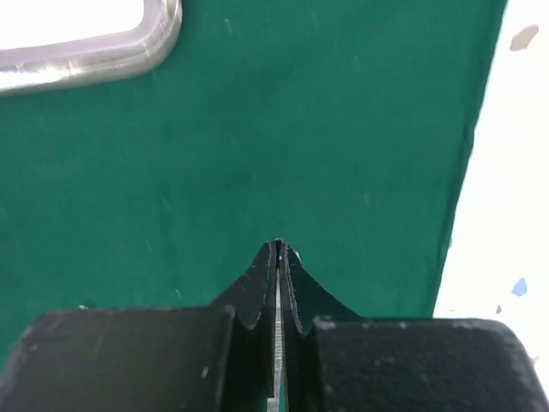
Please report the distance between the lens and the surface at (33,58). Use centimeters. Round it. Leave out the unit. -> 18
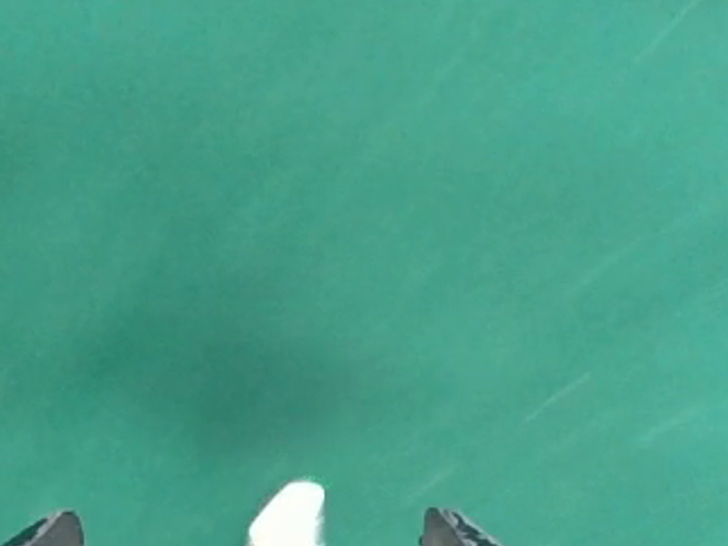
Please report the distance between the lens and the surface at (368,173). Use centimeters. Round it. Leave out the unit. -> 19
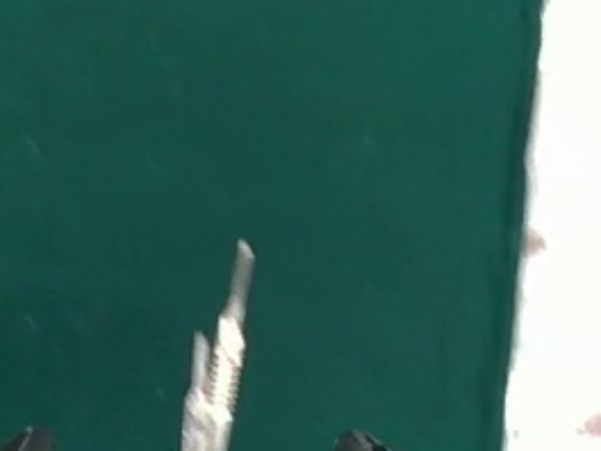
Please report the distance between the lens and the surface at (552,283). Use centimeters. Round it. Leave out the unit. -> 35
